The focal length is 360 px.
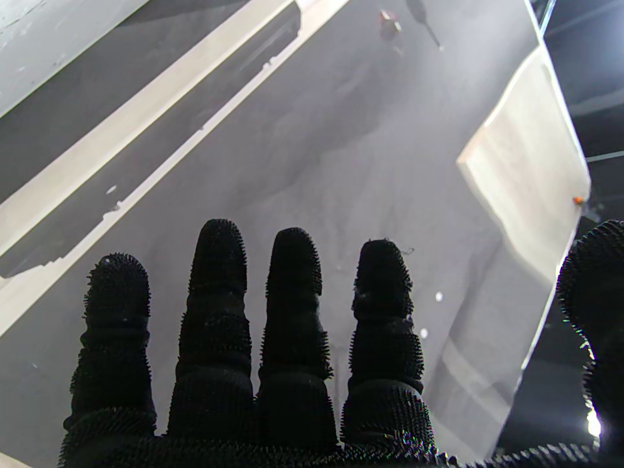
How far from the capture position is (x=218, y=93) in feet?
1.711

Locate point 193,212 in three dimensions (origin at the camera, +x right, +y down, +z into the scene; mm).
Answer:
(-172, -30, 500)

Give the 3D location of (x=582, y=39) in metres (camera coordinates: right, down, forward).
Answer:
(2.246, -1.622, 3.137)

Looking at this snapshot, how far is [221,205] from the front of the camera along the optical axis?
1.727ft

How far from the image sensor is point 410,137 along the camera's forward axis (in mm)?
767

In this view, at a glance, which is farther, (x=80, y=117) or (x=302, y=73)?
(x=302, y=73)

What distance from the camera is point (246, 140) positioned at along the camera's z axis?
55.0 cm

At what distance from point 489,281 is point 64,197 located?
0.923 metres

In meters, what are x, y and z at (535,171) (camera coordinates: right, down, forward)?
(0.638, -0.178, 1.071)

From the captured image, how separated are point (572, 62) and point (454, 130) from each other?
3.261 meters

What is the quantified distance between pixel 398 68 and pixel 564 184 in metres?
0.771

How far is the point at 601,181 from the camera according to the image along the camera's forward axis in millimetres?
3107

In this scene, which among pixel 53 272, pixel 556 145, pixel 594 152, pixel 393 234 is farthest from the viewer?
pixel 594 152

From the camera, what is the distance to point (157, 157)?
470 mm

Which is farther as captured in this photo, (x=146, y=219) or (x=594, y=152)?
(x=594, y=152)

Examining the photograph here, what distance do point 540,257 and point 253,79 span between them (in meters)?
0.969

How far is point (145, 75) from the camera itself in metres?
0.458

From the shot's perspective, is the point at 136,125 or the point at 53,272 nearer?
the point at 53,272

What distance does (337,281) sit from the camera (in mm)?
655

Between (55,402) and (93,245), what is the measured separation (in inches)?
7.55

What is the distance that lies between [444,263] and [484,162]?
292mm

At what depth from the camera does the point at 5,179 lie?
0.368 meters

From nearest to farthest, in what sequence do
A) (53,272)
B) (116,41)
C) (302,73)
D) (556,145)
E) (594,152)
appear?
(53,272)
(116,41)
(302,73)
(556,145)
(594,152)
